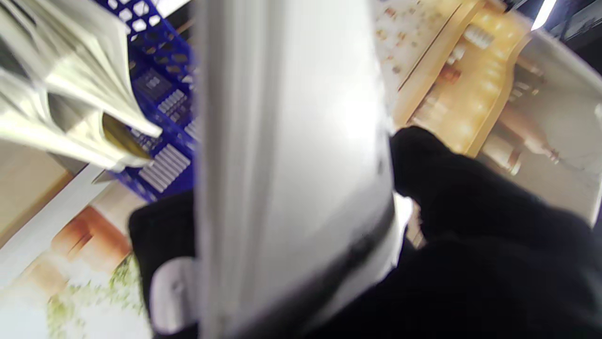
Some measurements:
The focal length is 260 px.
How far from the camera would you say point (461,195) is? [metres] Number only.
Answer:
0.066
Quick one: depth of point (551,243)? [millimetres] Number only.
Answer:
52
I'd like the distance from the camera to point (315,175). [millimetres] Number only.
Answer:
70
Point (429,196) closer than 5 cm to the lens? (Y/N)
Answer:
N
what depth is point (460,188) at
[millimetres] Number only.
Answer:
67
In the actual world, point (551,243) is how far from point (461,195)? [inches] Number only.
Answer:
0.8
